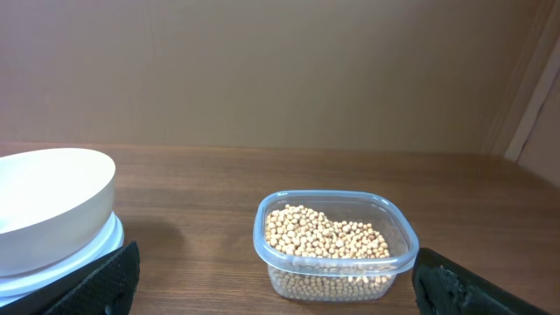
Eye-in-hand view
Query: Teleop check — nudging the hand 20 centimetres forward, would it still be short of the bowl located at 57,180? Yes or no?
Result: yes
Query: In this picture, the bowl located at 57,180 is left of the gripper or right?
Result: left
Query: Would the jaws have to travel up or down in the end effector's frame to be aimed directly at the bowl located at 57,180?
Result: down
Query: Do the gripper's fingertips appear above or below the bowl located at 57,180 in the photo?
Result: below
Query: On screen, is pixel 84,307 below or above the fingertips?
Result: below
